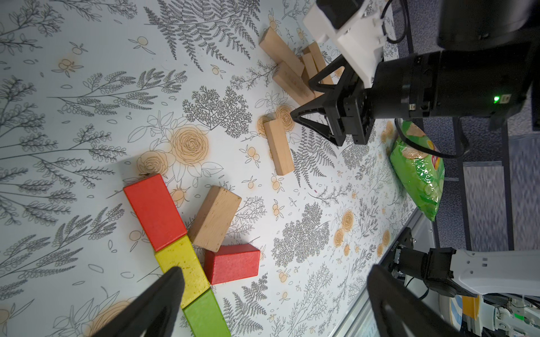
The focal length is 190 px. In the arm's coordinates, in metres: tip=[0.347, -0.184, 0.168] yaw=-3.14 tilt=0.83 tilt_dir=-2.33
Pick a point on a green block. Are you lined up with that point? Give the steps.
Green block: pixel (203, 315)
Spot straight below the gripper: (201, 231)
Gap right in the image ≈ 0.005 m
Gap up in the image ≈ -0.078 m
Image right, in the arm's axes = (cos(yaw), sin(yaw)) = (cos(-3.14), sin(-3.14)) = (-1.000, -0.002)
Image up, in the arm's axes = (-sin(yaw), cos(yaw)) = (0.002, -1.000)
Move = gap right × image right + gap up × image up = 0.005 × (-1.000, -0.002) + (-0.078) × (0.002, -1.000) = (-0.005, 0.078) m
New position = tip + move = (0.347, -0.184) + (-0.005, 0.078) = (0.342, -0.106) m
Length of the move = √((-0.005)² + 0.078²) = 0.078 m
Lined up (within 0.02 m)? 0.078 ≥ 0.02, so no
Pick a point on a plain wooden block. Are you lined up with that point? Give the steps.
Plain wooden block: pixel (216, 213)
Spot straight below the gripper: (201, 231)
Gap right in the image ≈ 0.014 m
Gap up in the image ≈ 0.015 m
Image right, in the arm's axes = (cos(yaw), sin(yaw)) = (cos(-3.14), sin(-3.14)) = (-1.000, -0.002)
Image up, in the arm's axes = (-sin(yaw), cos(yaw)) = (0.002, -1.000)
Move = gap right × image right + gap up × image up = 0.014 × (-1.000, -0.002) + 0.015 × (0.002, -1.000) = (-0.014, -0.015) m
New position = tip + move = (0.347, -0.184) + (-0.014, -0.015) = (0.333, -0.199) m
Length of the move = √((-0.014)² + (-0.015)²) = 0.021 m
Lined up (within 0.02 m)? 0.021 ≥ 0.02, so no
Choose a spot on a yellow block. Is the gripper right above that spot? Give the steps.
Yellow block: pixel (177, 254)
Spot straight below the gripper: (201, 231)
Gap right in the image ≈ -0.022 m
Gap up in the image ≈ -0.017 m
Image right, in the arm's axes = (cos(yaw), sin(yaw)) = (cos(-3.14), sin(-3.14)) = (-1.000, -0.002)
Image up, in the arm's axes = (-sin(yaw), cos(yaw)) = (0.002, -1.000)
Move = gap right × image right + gap up × image up = -0.022 × (-1.000, -0.002) + (-0.017) × (0.002, -1.000) = (0.022, 0.017) m
New position = tip + move = (0.347, -0.184) + (0.022, 0.017) = (0.369, -0.167) m
Length of the move = √(0.022² + 0.017²) = 0.028 m
Lined up (within 0.02 m)? 0.028 ≥ 0.02, so no
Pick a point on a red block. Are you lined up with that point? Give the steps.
Red block: pixel (149, 197)
Spot straight below the gripper: (201, 231)
Gap right in the image ≈ -0.047 m
Gap up in the image ≈ 0.033 m
Image right, in the arm's axes = (cos(yaw), sin(yaw)) = (cos(-3.14), sin(-3.14)) = (-1.000, -0.002)
Image up, in the arm's axes = (-sin(yaw), cos(yaw)) = (0.002, -1.000)
Move = gap right × image right + gap up × image up = -0.047 × (-1.000, -0.002) + 0.033 × (0.002, -1.000) = (0.047, -0.033) m
New position = tip + move = (0.347, -0.184) + (0.047, -0.033) = (0.394, -0.217) m
Length of the move = √(0.047² + (-0.033)²) = 0.057 m
Lined up (within 0.02 m)? 0.057 ≥ 0.02, so no
